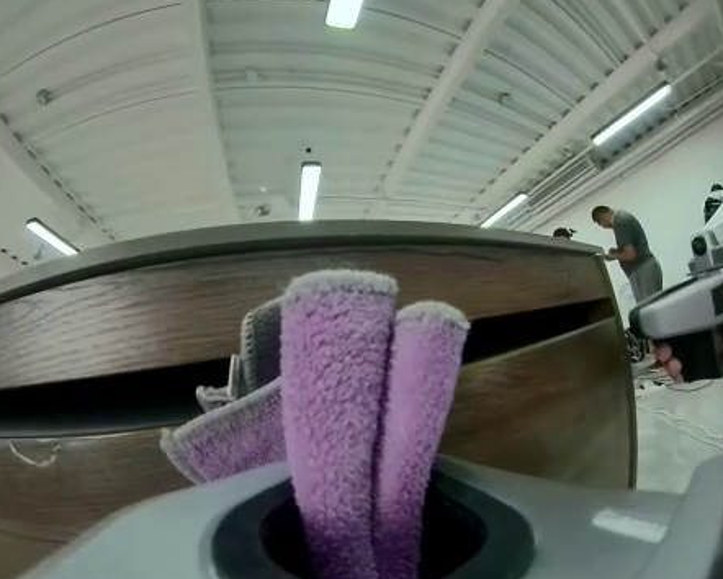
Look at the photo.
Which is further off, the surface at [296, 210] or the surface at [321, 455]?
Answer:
surface at [296, 210]
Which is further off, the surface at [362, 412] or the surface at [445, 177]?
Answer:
surface at [445, 177]
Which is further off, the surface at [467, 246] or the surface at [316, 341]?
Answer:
surface at [467, 246]
